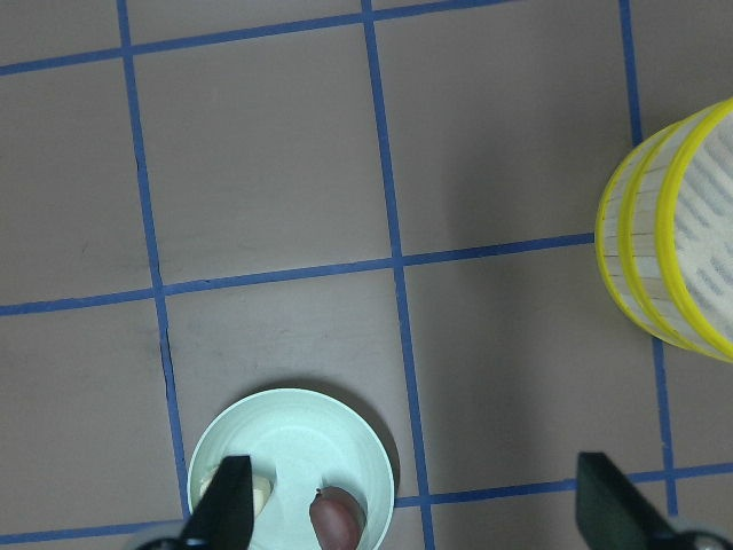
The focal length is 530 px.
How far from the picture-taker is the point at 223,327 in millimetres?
534

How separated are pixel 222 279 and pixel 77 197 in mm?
170

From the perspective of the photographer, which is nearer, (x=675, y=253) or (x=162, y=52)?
(x=675, y=253)

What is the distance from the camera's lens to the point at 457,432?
20.73 inches

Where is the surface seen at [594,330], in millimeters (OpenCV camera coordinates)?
(218, 55, 517)

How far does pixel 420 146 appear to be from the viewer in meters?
0.518

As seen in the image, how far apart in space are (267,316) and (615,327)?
34.3 cm

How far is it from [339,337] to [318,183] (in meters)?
0.154

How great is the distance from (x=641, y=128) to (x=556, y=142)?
0.271 ft

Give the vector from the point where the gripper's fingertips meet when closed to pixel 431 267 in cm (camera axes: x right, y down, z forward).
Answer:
(4.7, -6.5, 36.2)

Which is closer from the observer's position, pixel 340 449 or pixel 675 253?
pixel 675 253

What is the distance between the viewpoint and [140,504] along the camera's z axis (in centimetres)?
54.3

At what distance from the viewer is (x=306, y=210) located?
0.526 m

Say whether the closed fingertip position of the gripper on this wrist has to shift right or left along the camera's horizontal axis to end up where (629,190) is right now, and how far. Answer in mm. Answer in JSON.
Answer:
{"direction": "right", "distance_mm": 203}

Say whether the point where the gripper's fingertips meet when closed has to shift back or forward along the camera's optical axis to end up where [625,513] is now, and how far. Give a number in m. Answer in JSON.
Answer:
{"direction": "back", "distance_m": 0.043}

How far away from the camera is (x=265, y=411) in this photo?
1.732ft

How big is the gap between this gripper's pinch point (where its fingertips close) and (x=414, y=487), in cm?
40.2

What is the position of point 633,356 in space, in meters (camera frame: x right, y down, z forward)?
(0.256, 0.081, 0.516)

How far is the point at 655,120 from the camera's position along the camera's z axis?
0.507 metres

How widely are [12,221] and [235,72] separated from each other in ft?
0.902

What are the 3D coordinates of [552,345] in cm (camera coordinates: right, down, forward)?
(17.7, 7.0, 51.9)

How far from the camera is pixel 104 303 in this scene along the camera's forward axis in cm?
53.8

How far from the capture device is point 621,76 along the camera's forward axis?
0.507 m

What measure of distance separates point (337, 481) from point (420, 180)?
0.311 m
